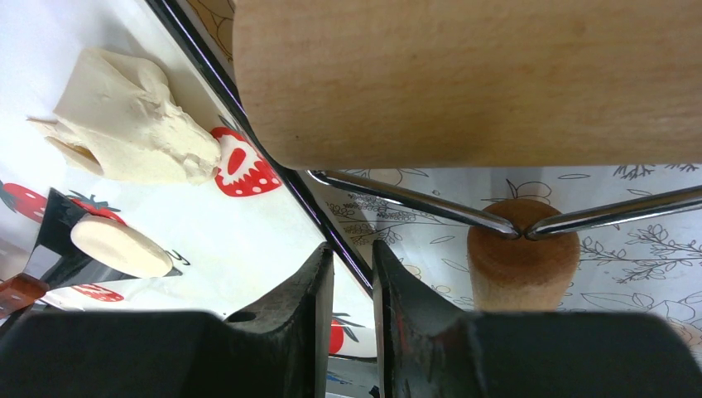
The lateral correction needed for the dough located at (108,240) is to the left.
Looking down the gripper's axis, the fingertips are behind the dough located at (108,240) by 1.4 in.
